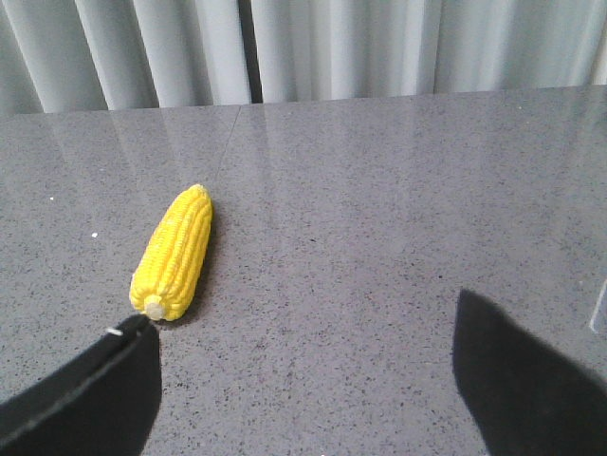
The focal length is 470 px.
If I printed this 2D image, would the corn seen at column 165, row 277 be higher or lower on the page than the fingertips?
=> Higher
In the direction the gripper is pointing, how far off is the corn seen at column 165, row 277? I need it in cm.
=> 22.7cm
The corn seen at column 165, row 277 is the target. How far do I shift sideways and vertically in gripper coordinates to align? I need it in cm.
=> Left 11.0cm, down 10.2cm
